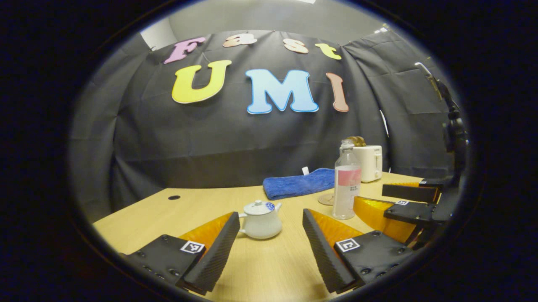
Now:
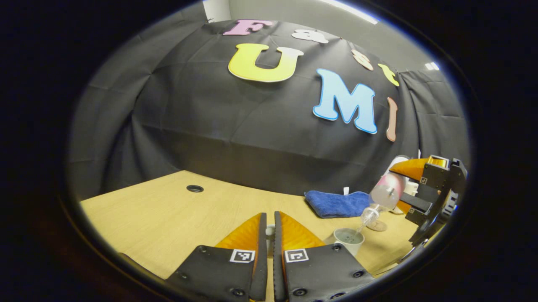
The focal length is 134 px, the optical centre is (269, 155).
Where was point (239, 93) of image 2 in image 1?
[186, 116]
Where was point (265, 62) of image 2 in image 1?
[200, 82]
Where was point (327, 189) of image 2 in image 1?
[286, 173]
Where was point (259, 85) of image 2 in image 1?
[199, 104]
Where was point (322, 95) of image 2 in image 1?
[253, 93]
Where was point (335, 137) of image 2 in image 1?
[275, 126]
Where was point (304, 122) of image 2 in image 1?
[243, 122]
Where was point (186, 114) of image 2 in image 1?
[154, 144]
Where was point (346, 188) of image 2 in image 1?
[305, 168]
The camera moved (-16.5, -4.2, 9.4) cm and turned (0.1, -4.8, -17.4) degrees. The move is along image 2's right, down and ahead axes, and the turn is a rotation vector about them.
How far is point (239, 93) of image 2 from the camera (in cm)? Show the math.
Same point in image 1: (186, 116)
Lens distortion: too large to triangulate
Depth ≈ 50.3 cm
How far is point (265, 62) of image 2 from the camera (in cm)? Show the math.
Same point in image 1: (200, 82)
Lens distortion: too large to triangulate
Depth ≈ 50.2 cm
